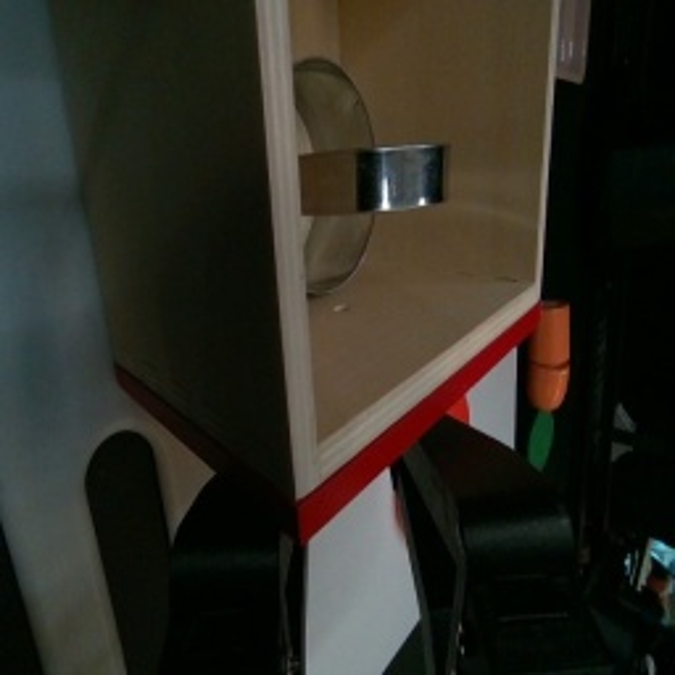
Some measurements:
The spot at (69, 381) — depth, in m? About 0.129 m.
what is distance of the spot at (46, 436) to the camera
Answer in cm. It's 12.6 cm away.
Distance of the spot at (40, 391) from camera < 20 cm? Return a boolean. True
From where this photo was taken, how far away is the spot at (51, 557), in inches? Roughly 5.2 in.
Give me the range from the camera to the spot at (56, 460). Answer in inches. Maybe 5.1 in.
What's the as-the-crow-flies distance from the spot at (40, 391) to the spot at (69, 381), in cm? Close to 0.8 cm.
